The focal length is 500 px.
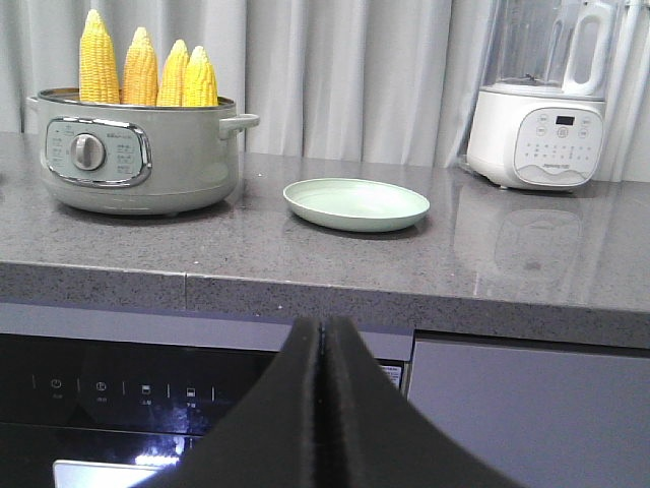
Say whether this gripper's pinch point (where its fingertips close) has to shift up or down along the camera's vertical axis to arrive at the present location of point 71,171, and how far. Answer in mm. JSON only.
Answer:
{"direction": "up", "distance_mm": 94}

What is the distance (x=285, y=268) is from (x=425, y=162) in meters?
0.664

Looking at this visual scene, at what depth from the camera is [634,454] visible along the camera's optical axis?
55.3cm

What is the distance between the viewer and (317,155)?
1107 mm

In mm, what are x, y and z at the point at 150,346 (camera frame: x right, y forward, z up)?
(-180, 525, -122)

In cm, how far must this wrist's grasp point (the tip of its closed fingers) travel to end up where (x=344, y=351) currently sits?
2.4

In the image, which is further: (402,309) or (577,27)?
(577,27)

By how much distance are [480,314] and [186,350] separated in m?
0.300

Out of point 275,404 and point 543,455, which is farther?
point 543,455

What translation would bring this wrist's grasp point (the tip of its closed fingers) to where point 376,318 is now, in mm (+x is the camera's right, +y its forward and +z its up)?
(50, 374, -58)

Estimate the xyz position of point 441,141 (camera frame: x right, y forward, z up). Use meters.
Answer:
(0.250, 1.086, 0.186)

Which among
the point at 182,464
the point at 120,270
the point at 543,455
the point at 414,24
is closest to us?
the point at 182,464

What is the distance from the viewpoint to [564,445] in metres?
0.552

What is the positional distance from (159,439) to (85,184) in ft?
0.972

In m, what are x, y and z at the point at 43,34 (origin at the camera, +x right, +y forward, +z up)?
(-0.567, 1.025, 0.393)

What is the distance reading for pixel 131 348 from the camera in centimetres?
52.6

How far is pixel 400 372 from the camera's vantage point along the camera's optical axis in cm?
53.2

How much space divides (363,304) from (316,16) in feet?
2.384

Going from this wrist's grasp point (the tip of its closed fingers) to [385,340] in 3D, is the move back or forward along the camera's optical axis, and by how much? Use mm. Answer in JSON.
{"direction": "forward", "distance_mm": 397}

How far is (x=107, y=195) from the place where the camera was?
1.891ft

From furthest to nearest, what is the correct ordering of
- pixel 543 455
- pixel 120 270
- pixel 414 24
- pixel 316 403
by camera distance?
1. pixel 414 24
2. pixel 543 455
3. pixel 120 270
4. pixel 316 403

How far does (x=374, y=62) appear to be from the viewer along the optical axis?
1.038 m

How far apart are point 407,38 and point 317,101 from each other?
221 mm

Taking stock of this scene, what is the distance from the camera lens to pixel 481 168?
95.9 cm

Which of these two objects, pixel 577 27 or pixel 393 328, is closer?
pixel 393 328

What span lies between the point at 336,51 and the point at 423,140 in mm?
259

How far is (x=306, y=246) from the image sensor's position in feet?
1.891
